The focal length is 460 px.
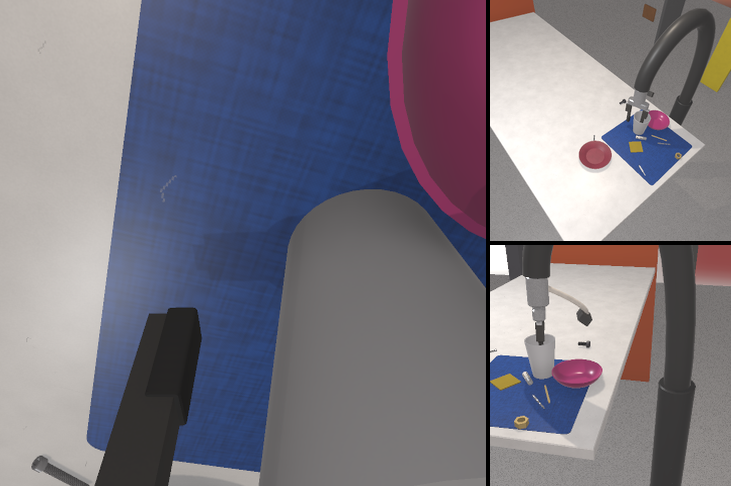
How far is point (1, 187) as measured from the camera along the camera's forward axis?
0.16 metres

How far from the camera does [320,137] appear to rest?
5.55 inches

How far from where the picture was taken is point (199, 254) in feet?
0.56

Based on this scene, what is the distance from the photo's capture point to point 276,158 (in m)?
0.15

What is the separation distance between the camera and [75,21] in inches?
4.92

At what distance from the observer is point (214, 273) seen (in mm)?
177

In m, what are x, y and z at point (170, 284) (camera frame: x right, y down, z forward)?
(-0.028, 0.016, 0.181)

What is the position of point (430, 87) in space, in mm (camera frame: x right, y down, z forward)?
(47, -39, 112)

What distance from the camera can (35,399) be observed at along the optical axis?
233 millimetres

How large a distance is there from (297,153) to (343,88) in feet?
0.08

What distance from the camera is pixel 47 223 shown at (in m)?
0.17

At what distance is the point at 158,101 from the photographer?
13.6cm

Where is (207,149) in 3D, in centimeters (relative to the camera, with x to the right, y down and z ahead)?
(-1.1, -2.9, 14.5)

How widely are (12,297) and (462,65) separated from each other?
179mm
